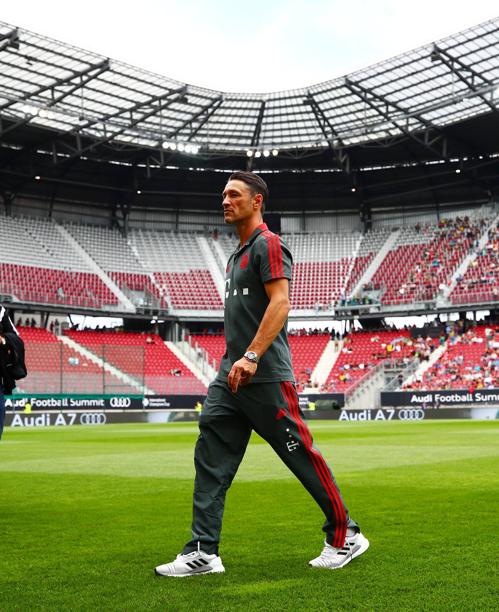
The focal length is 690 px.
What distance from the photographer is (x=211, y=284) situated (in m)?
59.1

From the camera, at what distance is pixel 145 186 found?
2350 inches

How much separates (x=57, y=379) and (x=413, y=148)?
34055mm

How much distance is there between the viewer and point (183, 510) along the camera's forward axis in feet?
22.4

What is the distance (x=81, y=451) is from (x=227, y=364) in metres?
12.0

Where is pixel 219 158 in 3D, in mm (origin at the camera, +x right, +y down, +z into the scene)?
(-2391, -11655, 54469)

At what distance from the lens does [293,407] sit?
440 centimetres

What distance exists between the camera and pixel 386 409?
3947 centimetres

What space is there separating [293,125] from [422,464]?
4300 centimetres

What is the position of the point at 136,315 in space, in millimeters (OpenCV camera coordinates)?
(-8839, 712, 54000)

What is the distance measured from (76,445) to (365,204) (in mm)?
48624

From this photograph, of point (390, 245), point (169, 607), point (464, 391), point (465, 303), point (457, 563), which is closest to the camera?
point (169, 607)

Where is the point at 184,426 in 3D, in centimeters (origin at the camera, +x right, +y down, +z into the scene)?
(-297, 549, 3133)

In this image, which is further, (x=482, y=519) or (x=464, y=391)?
(x=464, y=391)

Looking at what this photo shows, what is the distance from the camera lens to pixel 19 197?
56.0 m

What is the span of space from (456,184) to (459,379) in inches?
825

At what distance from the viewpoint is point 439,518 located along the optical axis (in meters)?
5.94

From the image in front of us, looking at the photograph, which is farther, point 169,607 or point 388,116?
point 388,116

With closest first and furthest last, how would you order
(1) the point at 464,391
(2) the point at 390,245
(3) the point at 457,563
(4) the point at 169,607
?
(4) the point at 169,607 < (3) the point at 457,563 < (1) the point at 464,391 < (2) the point at 390,245

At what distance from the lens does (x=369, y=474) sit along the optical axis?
32.0ft

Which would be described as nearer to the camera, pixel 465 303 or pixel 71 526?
pixel 71 526

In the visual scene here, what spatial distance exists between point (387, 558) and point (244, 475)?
19.2ft

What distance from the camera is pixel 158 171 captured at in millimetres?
54031
